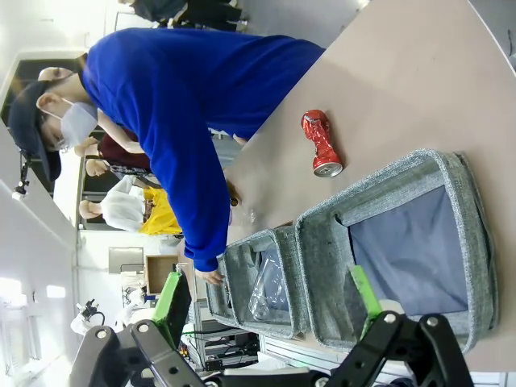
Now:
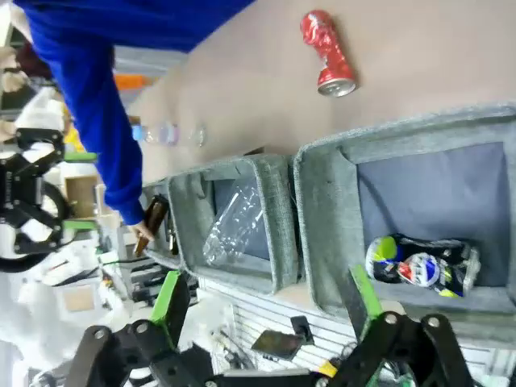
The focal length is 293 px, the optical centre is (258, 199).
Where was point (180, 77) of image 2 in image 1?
[235, 169]
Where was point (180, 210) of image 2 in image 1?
[233, 276]
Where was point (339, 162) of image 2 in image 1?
[335, 227]
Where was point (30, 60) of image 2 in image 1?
[112, 150]
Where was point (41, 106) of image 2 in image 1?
[123, 191]
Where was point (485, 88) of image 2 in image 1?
[429, 144]
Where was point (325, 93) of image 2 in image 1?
[321, 175]
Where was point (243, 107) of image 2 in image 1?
[277, 191]
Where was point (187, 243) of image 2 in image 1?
[239, 303]
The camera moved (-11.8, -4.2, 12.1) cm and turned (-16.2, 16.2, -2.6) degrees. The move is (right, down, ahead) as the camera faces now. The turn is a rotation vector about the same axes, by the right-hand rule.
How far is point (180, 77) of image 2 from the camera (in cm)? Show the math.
Same point in image 1: (235, 169)
Lens distortion: too large to triangulate
Estimated depth ≈ 75.0 cm
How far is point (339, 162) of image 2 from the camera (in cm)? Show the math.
Same point in image 1: (335, 227)
Lens distortion: small
Without the rotation = (335, 227) rotated by (16.2, -16.2, 2.6) degrees = (251, 145)
Disparity in x = 251 − 339 = -88 px
Pixels from centre = 251 − 258 = -7 px
Depth = (focal length × move right − pixels from centre × move ahead) / disparity = (293 × (-11.8) − (-7) × 12.1) / (-88) = (-3457.4 − (-84.7)) / (-88) = -3372.7 / (-88) = 38.3 cm
